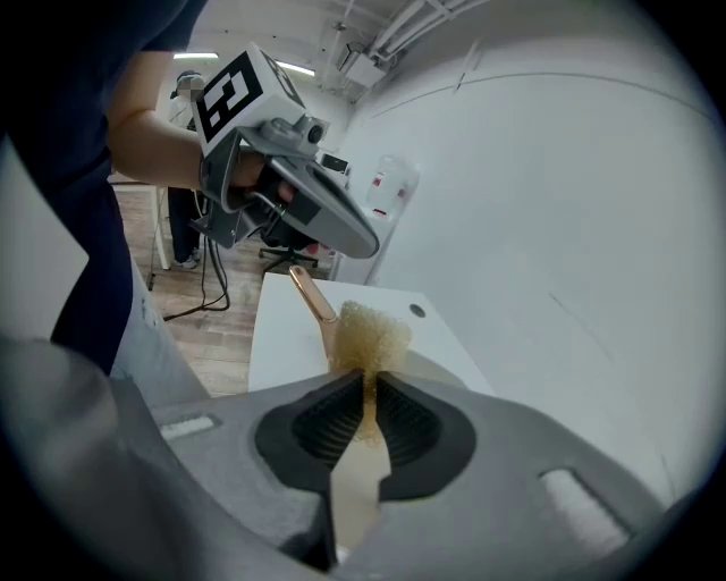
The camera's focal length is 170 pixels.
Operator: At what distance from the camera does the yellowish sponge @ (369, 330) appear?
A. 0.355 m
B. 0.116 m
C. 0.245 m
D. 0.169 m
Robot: B
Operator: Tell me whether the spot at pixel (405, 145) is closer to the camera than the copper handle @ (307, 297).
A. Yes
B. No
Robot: B
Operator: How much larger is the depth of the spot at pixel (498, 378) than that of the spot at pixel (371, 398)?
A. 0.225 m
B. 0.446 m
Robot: B
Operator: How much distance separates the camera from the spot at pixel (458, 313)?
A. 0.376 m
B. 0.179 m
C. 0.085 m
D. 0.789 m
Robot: D
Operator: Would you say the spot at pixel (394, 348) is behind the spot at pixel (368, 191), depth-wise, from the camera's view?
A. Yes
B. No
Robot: B
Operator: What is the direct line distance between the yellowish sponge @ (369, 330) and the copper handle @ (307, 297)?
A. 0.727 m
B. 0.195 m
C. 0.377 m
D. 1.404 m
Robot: B
